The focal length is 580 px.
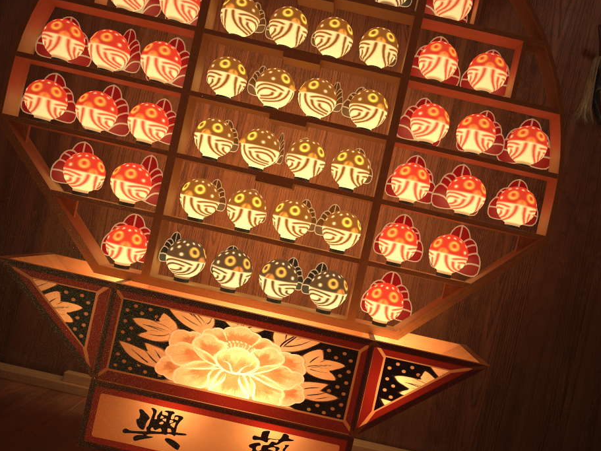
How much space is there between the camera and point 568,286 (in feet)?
8.49

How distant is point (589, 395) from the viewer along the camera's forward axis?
2.58 metres

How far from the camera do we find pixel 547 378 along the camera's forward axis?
259 cm

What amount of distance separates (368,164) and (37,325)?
172 centimetres

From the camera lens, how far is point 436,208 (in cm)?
262

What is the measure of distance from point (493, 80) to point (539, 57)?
0.23 meters

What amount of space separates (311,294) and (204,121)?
0.71 meters

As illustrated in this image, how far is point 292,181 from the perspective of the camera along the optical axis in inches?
80.1

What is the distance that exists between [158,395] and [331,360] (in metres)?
0.57

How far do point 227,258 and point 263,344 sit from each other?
1.09 ft

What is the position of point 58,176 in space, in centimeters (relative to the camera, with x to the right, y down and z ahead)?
(-86, -17, 216)

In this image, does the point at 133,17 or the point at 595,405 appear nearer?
the point at 133,17

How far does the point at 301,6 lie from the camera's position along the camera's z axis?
8.75 ft

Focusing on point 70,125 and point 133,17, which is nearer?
point 133,17

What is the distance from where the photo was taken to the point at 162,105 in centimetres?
219

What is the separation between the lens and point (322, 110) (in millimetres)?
2053

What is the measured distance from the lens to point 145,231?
7.21ft

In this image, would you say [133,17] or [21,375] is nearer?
[133,17]

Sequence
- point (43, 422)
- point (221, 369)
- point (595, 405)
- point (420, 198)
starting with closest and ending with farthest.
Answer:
point (221, 369), point (420, 198), point (43, 422), point (595, 405)

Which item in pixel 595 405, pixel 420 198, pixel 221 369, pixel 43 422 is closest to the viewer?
pixel 221 369

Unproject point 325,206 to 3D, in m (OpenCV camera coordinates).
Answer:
(0.11, -0.09, 2.65)

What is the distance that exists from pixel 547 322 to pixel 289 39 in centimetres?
168

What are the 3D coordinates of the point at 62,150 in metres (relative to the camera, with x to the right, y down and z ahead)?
(-1.07, -0.34, 2.72)
